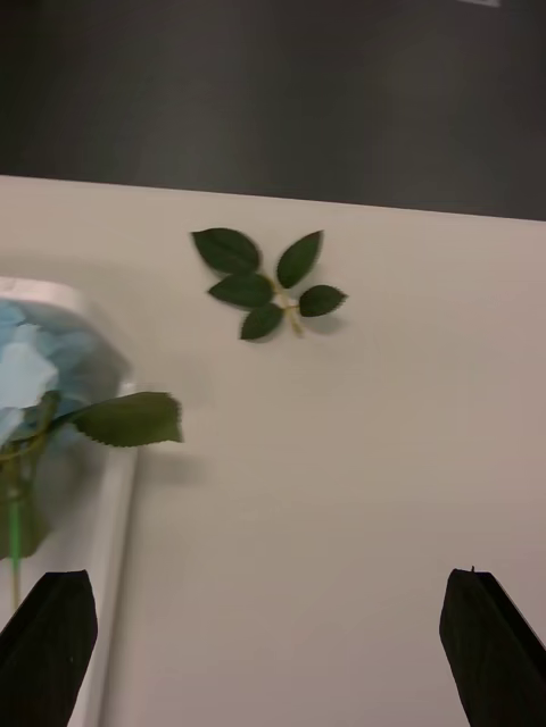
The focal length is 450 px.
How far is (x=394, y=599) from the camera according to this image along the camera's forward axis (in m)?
0.34

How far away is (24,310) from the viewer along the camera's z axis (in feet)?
0.89

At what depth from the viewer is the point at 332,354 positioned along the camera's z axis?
0.41 m

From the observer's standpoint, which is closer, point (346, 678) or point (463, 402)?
point (346, 678)

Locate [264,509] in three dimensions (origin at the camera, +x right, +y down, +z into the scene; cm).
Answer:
(-0.5, 11.5, 35.0)

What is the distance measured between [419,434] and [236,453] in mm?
161

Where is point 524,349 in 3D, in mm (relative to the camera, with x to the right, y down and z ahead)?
(251, -14, 437)

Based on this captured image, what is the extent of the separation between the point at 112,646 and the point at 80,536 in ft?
0.26

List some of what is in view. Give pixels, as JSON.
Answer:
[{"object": "blue flowers", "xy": [34, 365]}]

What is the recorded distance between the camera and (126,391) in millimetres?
357

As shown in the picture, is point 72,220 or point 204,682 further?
point 72,220

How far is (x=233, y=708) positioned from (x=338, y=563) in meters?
0.12

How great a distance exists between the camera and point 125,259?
16.05 inches

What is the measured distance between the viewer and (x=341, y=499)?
14.23 inches

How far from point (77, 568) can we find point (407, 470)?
267mm

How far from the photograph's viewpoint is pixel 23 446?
305 millimetres

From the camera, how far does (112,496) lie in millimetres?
301
